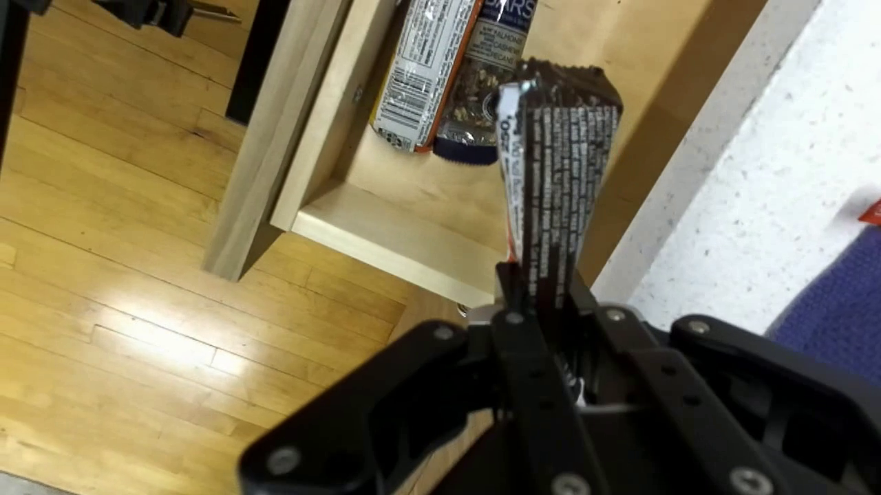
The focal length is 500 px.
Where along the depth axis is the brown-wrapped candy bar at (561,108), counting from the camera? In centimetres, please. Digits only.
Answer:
12.1
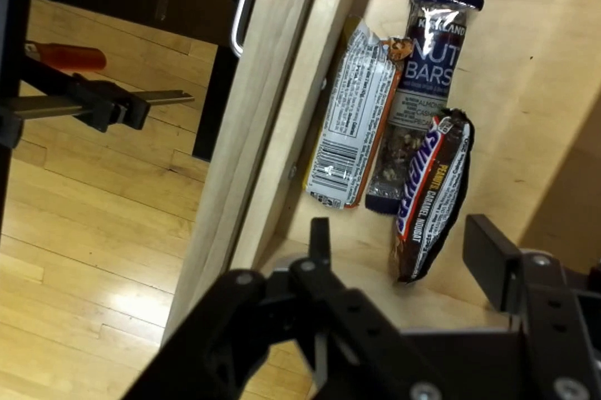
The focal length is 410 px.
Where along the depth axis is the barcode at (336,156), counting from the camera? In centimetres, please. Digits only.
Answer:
27.3
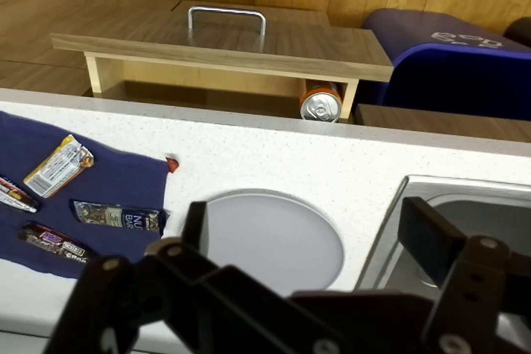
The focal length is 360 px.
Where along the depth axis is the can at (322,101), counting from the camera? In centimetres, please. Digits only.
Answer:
47.7
